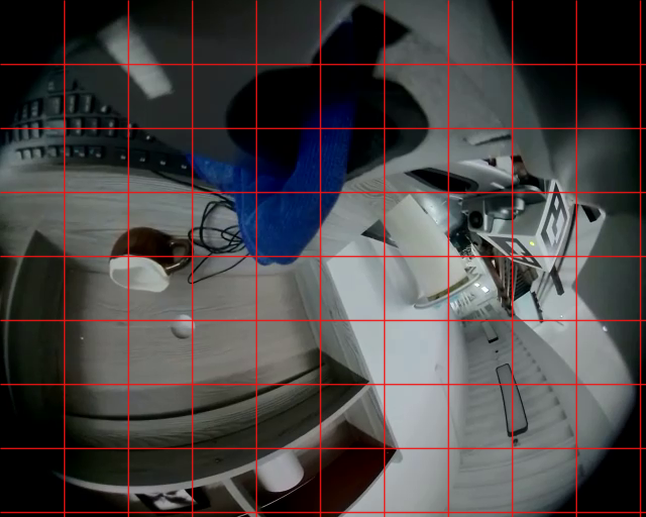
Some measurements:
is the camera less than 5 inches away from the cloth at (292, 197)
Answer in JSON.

{"answer": true}

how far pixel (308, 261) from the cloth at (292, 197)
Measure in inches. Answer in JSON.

{"answer_in": 13.8}

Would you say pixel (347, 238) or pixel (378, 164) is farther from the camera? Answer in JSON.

{"answer": "pixel (347, 238)"}

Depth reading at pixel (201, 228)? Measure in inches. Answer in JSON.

{"answer_in": 7.3}

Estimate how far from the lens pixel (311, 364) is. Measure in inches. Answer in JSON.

{"answer_in": 13.7}

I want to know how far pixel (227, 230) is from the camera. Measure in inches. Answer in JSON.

{"answer_in": 8.4}

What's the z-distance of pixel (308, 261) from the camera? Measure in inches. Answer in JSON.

{"answer_in": 16.8}

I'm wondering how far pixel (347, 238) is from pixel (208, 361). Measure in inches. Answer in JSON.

{"answer_in": 16.7}

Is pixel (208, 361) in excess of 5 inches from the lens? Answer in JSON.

{"answer": true}

